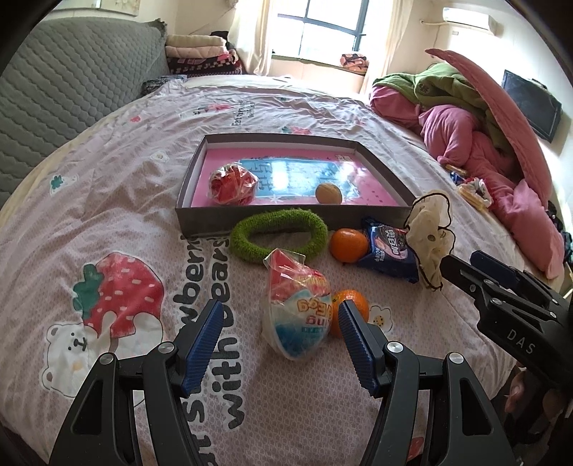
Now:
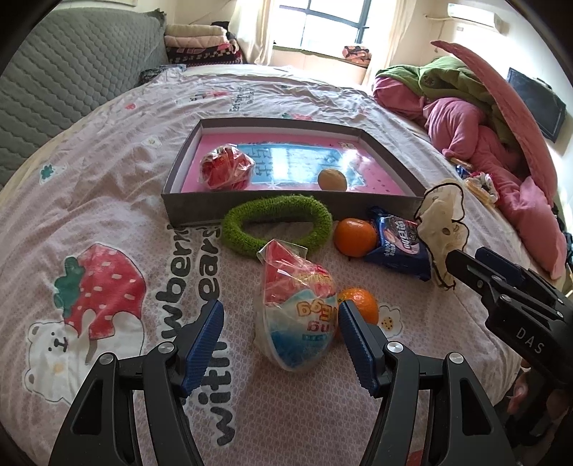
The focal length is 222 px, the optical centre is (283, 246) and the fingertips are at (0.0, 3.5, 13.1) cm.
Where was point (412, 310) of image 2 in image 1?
[402, 310]
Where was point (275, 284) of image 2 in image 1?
[279, 286]
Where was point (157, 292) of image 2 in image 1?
[174, 295]
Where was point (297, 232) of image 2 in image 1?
[297, 241]
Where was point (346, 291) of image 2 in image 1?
[340, 293]
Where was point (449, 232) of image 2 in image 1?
[435, 238]
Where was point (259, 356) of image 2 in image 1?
[265, 349]
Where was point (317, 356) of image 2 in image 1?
[314, 346]
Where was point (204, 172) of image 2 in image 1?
[213, 188]
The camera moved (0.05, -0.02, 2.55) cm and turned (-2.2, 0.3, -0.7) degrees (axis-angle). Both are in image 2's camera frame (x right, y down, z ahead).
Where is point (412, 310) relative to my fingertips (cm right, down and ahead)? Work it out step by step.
In image 1: (402, 310)
Lens distortion: too large to triangulate
Depth by eye ≈ 16.6 cm
Right of the camera ≈ 11.5 cm
Down from the camera ≈ 5.7 cm
Offset = (right, down, depth) - fingertips = (11.5, 5.7, 16.6) - (0.0, 3.5, 13.1) = (11.5, 2.2, 3.5) cm
Between the fingers? no
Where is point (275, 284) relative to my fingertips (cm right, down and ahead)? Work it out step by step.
In image 1: (279, 286)
Lens distortion: small
Corrected for the turn = (279, 286) rotated by (2.2, -0.3, 0.7) degrees = (277, 277)
Parallax in y = 277 - 284 = -7 px, too small to triangulate
Depth by eye ≈ 11.8 cm
Right of the camera = (x - centre x) · depth / focal length = (275 - 283) · 11.8 / 222 = -0.4 cm
Down from the camera = (y - centre y) · depth / focal length = (284 - 246) · 11.8 / 222 = 2.0 cm
Offset = (right, down, depth) - fingertips = (-0.4, 2.0, 11.8) - (0.0, 3.5, 13.1) = (-0.4, -1.5, -1.3) cm
Between the fingers? maybe
